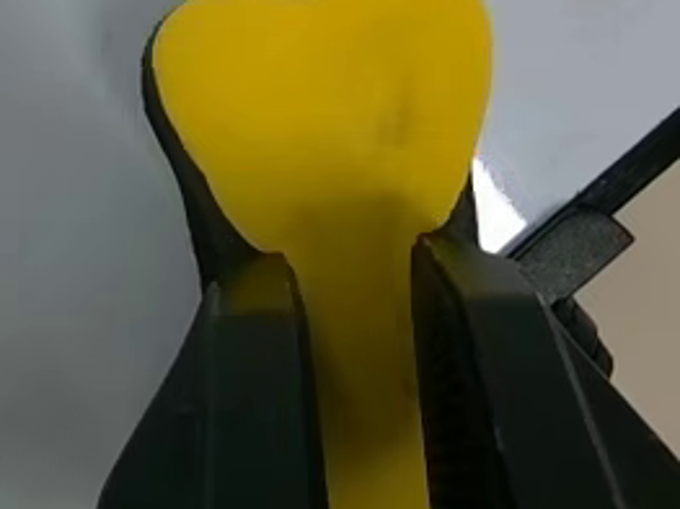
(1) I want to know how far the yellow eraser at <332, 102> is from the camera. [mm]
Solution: 104 millimeters
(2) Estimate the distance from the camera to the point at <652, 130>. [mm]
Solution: 133 millimeters
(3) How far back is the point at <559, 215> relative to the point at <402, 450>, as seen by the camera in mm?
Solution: 29 millimeters
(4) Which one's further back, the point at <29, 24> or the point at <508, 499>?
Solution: the point at <29, 24>
